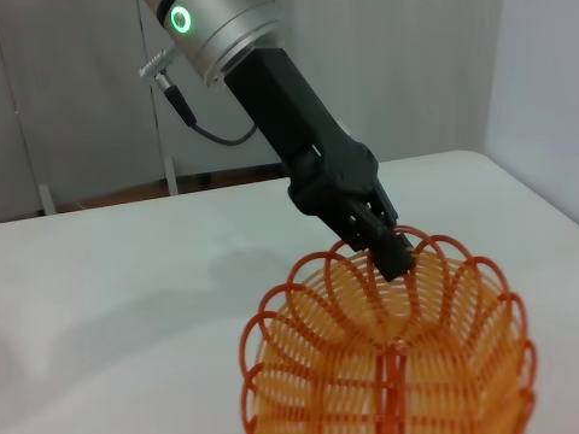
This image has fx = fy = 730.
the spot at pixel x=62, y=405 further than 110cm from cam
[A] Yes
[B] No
[B] No
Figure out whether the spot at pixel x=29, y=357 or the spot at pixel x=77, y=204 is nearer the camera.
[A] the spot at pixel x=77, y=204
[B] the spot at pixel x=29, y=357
[B] the spot at pixel x=29, y=357
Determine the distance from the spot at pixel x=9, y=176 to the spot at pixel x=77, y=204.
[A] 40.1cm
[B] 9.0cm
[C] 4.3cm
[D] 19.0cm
[D] 19.0cm
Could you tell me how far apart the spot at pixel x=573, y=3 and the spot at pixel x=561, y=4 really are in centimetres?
1.7cm
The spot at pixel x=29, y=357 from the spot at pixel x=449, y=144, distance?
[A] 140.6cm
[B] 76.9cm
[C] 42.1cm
[B] 76.9cm
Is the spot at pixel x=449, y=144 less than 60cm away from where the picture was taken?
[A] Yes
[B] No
[B] No
